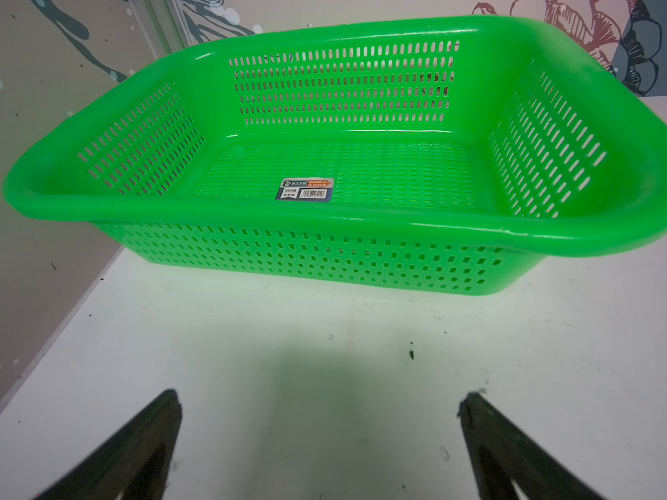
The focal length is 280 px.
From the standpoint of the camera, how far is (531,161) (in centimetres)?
20.4

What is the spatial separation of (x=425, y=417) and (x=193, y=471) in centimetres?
12.6

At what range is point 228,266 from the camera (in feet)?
0.695

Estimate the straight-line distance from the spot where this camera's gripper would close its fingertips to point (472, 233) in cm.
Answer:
8.2

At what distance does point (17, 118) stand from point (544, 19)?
52.9cm

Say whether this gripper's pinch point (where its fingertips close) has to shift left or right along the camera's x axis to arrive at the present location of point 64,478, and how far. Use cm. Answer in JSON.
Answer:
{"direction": "left", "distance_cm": 5.5}

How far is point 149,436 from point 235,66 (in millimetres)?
341

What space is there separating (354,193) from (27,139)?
0.296 meters

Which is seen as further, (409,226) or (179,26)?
(179,26)

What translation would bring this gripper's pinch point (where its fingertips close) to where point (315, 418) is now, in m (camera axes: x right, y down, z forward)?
(-0.007, 0.039, 0.062)

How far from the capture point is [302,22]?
0.340 m

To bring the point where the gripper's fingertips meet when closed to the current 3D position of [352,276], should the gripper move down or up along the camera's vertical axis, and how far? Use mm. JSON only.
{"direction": "up", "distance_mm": 32}

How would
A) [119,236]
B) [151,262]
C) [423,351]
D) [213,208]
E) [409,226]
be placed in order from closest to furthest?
1. [409,226]
2. [213,208]
3. [423,351]
4. [119,236]
5. [151,262]

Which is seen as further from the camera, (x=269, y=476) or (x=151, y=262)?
(x=151, y=262)

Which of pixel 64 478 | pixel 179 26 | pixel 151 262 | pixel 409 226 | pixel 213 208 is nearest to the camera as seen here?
pixel 64 478

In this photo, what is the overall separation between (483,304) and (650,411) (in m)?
0.084

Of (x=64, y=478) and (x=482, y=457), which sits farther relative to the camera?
(x=482, y=457)

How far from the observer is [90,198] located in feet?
0.506

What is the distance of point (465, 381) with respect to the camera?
163 mm

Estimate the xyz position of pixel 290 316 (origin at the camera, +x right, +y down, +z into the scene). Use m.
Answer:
(-0.031, 0.044, 0.197)

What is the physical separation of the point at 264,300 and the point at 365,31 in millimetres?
253

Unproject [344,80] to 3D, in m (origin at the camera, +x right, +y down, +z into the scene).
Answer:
(0.011, -0.169, 0.296)

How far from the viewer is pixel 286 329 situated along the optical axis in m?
0.192

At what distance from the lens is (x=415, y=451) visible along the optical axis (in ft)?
0.476

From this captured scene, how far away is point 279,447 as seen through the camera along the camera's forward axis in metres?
0.151

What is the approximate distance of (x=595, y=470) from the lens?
13.5 cm

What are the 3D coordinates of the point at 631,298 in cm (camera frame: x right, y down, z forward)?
(18.7, 2.9, 18.3)
